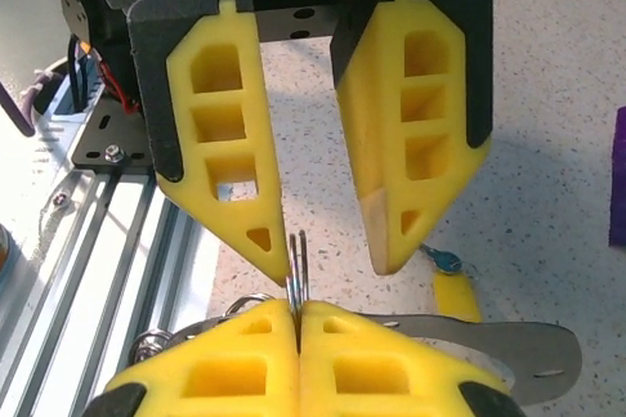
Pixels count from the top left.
1. To keep clear of the yellow key near (455,294), which way should the gripper head, left or right, from the camera's view?
left
2. Should the camera swing left or right to bring the yellow key near (455,294) toward the centre of the view?
right
